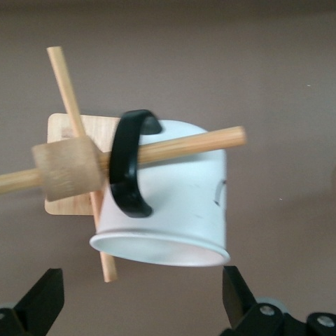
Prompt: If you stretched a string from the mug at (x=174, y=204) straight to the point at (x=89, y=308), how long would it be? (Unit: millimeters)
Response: 378

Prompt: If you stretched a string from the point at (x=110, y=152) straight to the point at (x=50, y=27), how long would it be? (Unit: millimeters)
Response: 396

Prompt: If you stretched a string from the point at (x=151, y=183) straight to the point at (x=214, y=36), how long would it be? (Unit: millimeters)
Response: 418

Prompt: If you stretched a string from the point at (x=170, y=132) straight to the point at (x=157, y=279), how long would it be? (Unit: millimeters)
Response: 367

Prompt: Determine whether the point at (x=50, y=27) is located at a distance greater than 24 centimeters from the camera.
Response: Yes

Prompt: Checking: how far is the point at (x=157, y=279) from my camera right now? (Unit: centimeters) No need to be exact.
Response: 46

